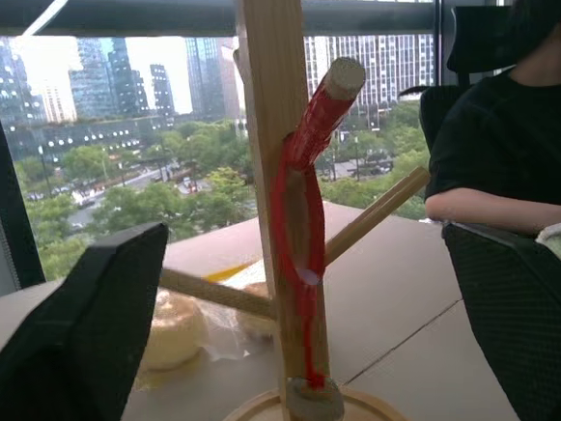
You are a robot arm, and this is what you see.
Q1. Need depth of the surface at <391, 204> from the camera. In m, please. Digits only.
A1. 0.150

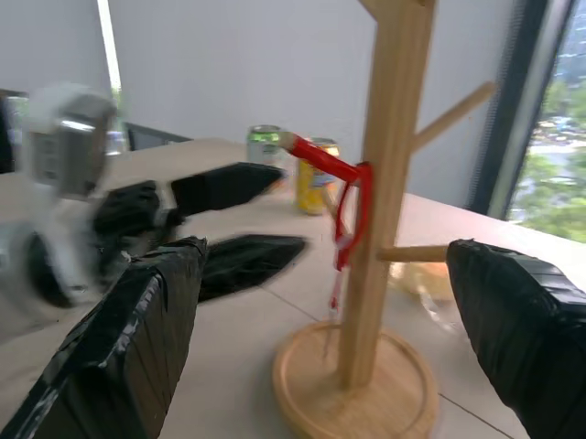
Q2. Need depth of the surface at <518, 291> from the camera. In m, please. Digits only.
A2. 0.069

